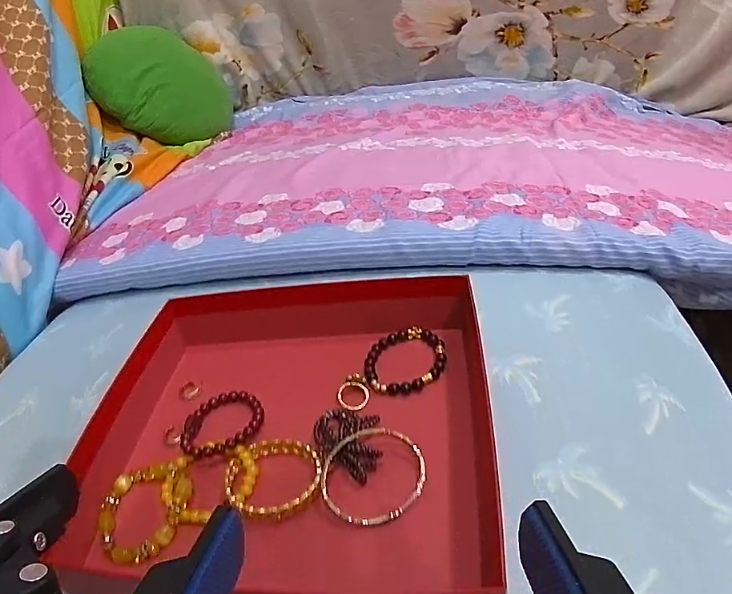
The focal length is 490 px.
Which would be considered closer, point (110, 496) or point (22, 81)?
point (110, 496)

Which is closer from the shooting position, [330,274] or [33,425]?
[33,425]

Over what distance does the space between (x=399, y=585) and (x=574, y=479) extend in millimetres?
114

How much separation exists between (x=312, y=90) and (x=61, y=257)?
0.786m

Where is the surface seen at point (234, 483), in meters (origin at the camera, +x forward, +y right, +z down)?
(0.275, -0.080, 0.109)

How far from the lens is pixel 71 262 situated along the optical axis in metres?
0.551

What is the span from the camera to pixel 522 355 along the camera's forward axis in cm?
34.0

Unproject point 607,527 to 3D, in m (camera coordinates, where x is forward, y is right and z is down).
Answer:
(0.214, 0.126, 0.114)

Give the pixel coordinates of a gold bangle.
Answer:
(375, 484)

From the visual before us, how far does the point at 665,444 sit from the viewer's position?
25.3cm

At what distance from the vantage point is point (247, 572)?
221 millimetres

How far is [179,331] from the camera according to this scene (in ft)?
1.284

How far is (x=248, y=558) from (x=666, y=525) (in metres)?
0.225

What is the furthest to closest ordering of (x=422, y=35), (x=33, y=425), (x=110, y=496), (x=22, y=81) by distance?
(x=422, y=35) > (x=22, y=81) > (x=33, y=425) > (x=110, y=496)

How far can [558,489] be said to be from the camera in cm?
24.0

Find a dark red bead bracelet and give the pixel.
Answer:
(223,424)

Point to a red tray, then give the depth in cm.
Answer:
(491, 460), 21.4 cm

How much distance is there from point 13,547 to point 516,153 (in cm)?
70.3

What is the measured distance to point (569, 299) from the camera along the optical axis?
394mm

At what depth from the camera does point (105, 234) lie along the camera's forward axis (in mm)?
613
